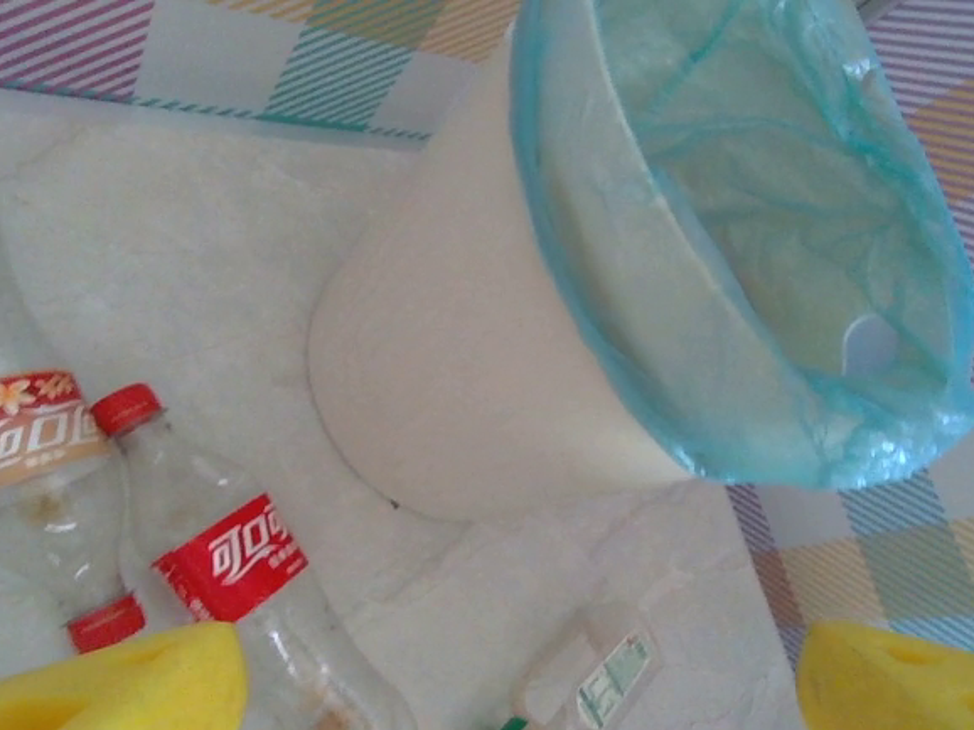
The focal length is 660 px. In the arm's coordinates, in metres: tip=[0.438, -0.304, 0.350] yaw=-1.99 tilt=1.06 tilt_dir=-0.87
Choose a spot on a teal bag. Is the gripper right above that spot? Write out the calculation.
Teal bag: pixel (745, 203)
Spot straight below the gripper: (117, 703)
Error right in the image ≈ 0.254 m
Error up in the image ≈ 0.288 m
Image right, in the arm's axes = (cos(yaw), sin(yaw)) = (cos(-1.99), sin(-1.99)) = (-0.407, -0.913)
Image up, in the arm's axes = (-sin(yaw), cos(yaw)) = (0.913, -0.407)
Move = error right * image right + error up * image up = 0.254 * (-0.407, -0.913) + 0.288 * (0.913, -0.407) = (0.160, -0.349) m
New position = tip + move = (0.438, -0.304) + (0.160, -0.349) = (0.598, -0.653) m
Length of the move = sqrt(0.160^2 + (-0.349)^2) = 0.384 m
Lined up (within 0.02 m)? 0.384 >= 0.02, so no
